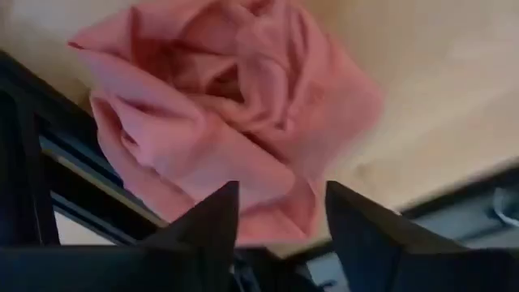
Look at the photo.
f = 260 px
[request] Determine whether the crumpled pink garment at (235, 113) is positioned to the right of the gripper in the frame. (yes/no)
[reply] no
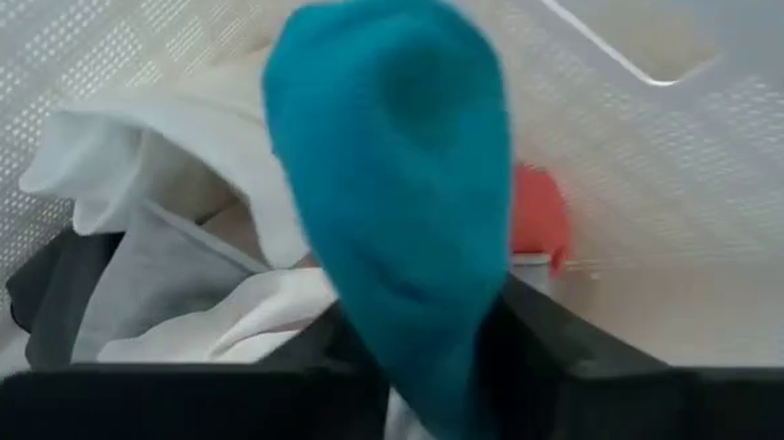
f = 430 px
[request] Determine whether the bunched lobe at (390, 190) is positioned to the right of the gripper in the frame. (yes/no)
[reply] no
